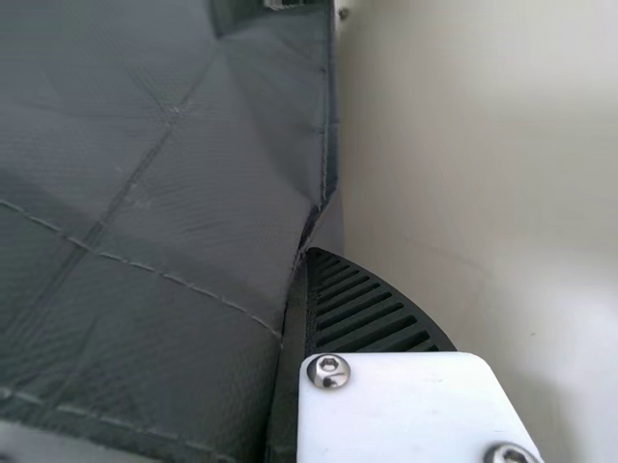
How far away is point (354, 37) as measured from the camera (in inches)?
13.76

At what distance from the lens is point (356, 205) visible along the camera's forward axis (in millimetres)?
278

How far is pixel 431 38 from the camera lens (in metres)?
0.270

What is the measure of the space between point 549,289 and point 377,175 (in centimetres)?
13.7

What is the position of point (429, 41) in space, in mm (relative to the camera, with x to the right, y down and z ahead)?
(86, -136, 270)

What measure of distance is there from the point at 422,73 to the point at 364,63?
75 mm

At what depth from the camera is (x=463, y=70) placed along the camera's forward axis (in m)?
0.237

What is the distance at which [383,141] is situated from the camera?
0.275 meters

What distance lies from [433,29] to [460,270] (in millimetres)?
181

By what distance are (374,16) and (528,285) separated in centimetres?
27.4

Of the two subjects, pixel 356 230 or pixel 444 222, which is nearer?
pixel 444 222

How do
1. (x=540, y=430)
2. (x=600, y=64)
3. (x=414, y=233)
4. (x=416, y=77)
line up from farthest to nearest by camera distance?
(x=416, y=77)
(x=414, y=233)
(x=600, y=64)
(x=540, y=430)

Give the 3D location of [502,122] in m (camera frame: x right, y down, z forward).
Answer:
(0.105, -0.059, 0.205)

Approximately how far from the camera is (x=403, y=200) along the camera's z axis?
244 mm

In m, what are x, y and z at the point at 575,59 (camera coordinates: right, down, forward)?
(0.130, -0.085, 0.185)

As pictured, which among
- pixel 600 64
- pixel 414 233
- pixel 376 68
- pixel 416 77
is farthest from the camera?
pixel 376 68

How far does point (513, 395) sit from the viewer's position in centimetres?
16.2

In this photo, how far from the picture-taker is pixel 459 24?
252 mm

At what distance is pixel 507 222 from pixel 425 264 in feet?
0.163

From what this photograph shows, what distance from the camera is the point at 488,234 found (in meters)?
0.193

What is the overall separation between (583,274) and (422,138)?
12.7 centimetres

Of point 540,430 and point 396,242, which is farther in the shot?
point 396,242

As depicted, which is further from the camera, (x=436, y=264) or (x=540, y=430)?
(x=436, y=264)
